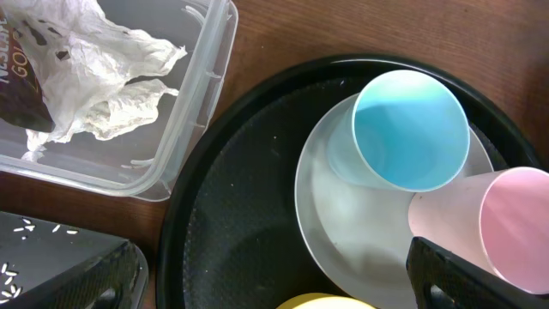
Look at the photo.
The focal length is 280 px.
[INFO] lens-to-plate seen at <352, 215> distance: 24.6 centimetres
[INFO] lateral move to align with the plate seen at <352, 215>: right by 6.8 centimetres
